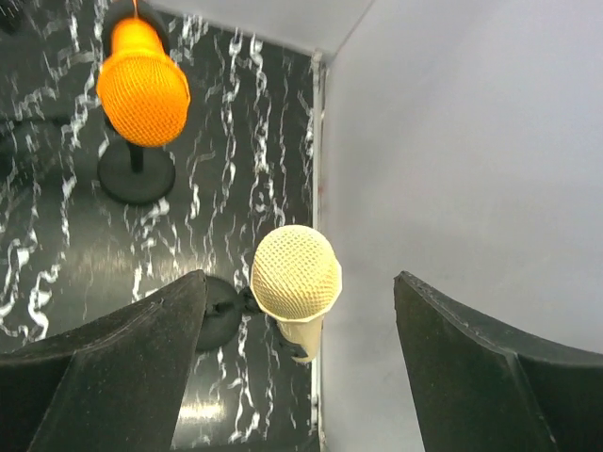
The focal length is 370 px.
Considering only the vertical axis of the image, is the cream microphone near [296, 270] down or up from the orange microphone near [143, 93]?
down
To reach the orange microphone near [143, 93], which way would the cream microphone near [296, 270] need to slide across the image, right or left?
left
